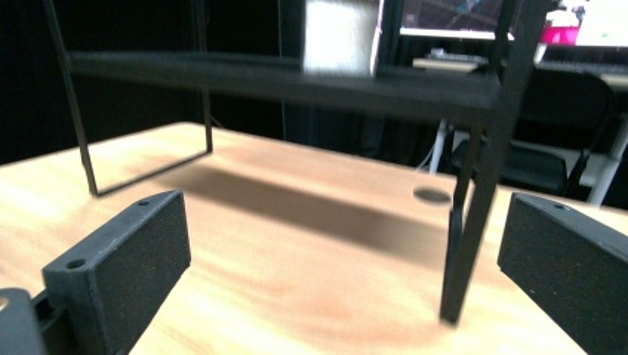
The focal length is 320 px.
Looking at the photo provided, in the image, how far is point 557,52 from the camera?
4.696 ft

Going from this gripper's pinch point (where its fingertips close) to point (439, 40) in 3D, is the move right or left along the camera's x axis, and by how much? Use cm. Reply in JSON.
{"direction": "right", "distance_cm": 63.5}

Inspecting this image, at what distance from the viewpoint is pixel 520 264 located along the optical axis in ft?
0.275

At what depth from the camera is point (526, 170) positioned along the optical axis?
1.153 meters

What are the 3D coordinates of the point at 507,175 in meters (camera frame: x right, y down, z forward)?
(0.674, -0.007, 1.113)

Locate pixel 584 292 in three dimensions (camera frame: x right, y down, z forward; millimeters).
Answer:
(56, 24, 66)

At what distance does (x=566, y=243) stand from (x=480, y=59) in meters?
1.716

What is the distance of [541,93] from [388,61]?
3.061 ft

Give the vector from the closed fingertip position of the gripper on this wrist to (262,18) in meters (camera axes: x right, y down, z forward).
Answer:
(-0.224, -0.683, 1.252)

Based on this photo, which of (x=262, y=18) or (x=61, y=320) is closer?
(x=61, y=320)

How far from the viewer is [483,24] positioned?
1529mm

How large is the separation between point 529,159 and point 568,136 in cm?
40.2

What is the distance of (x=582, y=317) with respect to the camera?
6.6 centimetres

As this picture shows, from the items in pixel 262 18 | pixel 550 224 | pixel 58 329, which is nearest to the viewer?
pixel 58 329

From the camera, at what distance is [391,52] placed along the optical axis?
5.791 feet

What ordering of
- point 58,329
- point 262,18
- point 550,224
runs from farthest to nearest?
point 262,18 > point 550,224 > point 58,329

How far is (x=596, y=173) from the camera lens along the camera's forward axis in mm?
1431

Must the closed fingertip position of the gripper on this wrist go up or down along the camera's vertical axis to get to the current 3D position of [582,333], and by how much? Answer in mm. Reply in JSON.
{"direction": "down", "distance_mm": 26}

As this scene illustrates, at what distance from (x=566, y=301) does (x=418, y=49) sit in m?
1.847

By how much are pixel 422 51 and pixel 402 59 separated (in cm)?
11.5

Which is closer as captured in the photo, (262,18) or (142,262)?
(142,262)

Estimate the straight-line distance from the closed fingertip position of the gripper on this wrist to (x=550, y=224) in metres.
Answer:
0.060

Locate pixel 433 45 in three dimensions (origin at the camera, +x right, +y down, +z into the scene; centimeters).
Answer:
(62.1, -68.7, 166.4)

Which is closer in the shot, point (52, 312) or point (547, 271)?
point (52, 312)

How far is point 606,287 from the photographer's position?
2.41 inches

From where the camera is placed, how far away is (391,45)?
5.748 ft

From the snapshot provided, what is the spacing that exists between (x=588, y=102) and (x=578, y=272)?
1206mm
